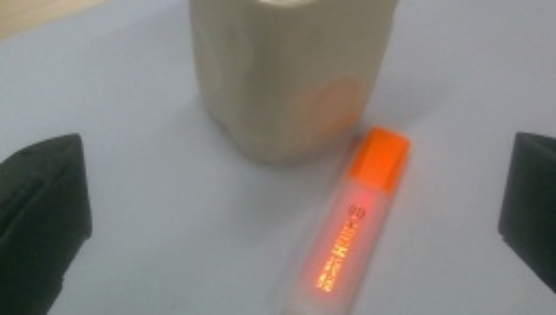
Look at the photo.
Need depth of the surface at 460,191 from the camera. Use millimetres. Approximately 250 mm.
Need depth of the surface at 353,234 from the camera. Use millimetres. Approximately 215 mm.
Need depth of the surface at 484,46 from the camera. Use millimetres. Approximately 323 mm.
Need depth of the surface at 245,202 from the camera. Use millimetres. Approximately 236 mm.
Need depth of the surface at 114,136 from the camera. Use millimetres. Approximately 254 mm.
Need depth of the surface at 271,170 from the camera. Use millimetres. Approximately 249 mm.
